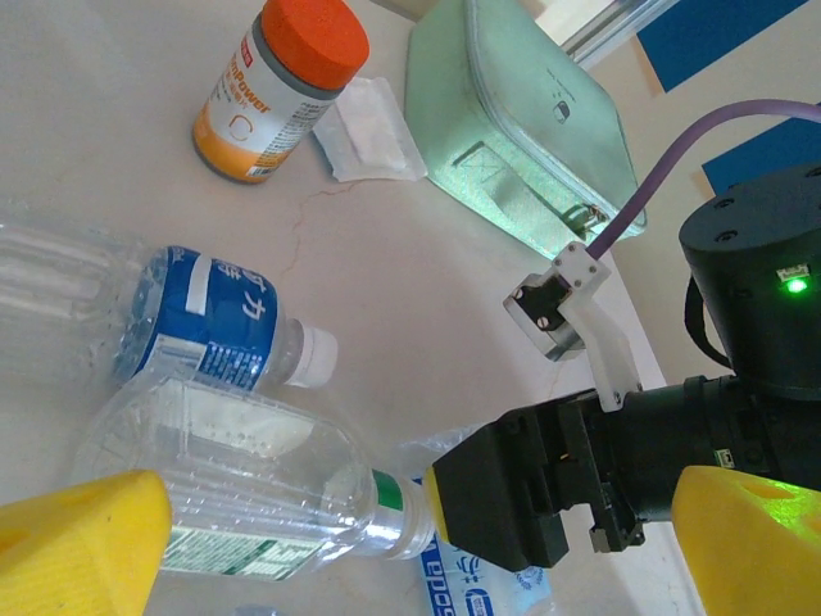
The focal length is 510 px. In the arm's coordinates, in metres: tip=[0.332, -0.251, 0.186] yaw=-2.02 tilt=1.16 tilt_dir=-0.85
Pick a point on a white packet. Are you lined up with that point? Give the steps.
White packet: at (363, 134)
Going straight down, the gripper lands at: (188, 550)
Error right in the image ≈ 0.081 m
Error up in the image ≈ 0.306 m
Image right, in the arm's axes = (cos(yaw), sin(yaw)) = (cos(-2.02), sin(-2.02)) = (-0.434, -0.901)
Image up, in the arm's axes = (-sin(yaw), cos(yaw)) = (0.901, -0.434)
Move = error right × image right + error up × image up = 0.081 × (-0.434, -0.901) + 0.306 × (0.901, -0.434) = (0.241, -0.206) m
Goal = tip + move = (0.332, -0.251) + (0.241, -0.206) = (0.573, -0.457) m
Distance to move = √(0.241² + (-0.206)²) = 0.317 m
Lined up (within 0.02 m)? 0.317 ≥ 0.02, so no
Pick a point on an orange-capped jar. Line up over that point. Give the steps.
Orange-capped jar: at (303, 48)
Going straight down, the gripper lands at: (188, 550)
Error right in the image ≈ -0.015 m (as if seen from straight overhead; perspective puts the point's pixel right of the landing spot)
Error up in the image ≈ 0.201 m
Image right, in the arm's axes = (cos(yaw), sin(yaw)) = (cos(-2.02), sin(-2.02)) = (-0.434, -0.901)
Image up, in the arm's axes = (-sin(yaw), cos(yaw)) = (0.901, -0.434)
Move = error right × image right + error up × image up = -0.015 × (-0.434, -0.901) + 0.201 × (0.901, -0.434) = (0.188, -0.074) m
Goal = tip + move = (0.332, -0.251) + (0.188, -0.074) = (0.520, -0.325) m
Distance to move = √(0.188² + (-0.074)²) = 0.202 m
Lined up before moving (within 0.02 m)? 0.202 ≥ 0.02, so no
